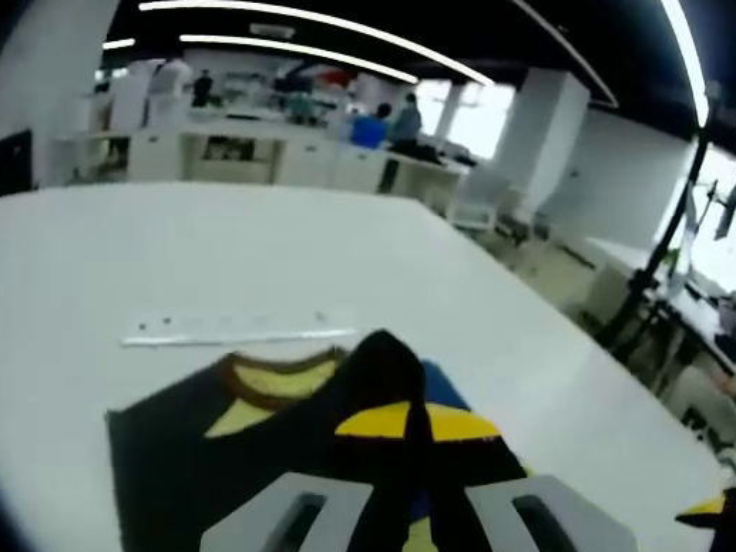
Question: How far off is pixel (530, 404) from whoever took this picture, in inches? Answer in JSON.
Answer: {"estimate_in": 11.9}

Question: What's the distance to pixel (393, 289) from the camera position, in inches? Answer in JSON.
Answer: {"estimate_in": 18.8}

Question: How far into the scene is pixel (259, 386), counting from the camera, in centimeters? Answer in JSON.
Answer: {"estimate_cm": 25.4}

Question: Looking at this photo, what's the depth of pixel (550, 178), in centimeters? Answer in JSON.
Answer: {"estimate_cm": 351.6}

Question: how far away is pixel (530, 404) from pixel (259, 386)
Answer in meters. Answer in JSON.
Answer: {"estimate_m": 0.301}

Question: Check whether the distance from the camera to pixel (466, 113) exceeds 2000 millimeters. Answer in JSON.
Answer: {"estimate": true}

